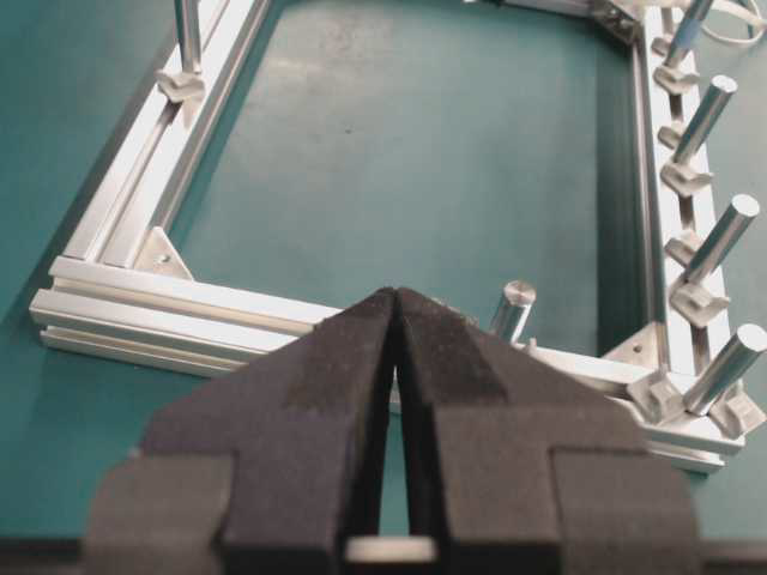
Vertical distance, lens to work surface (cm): 30
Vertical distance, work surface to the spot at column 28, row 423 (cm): 0
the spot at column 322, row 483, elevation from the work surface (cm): 24
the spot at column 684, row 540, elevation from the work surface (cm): 25
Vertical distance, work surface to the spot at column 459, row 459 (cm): 24
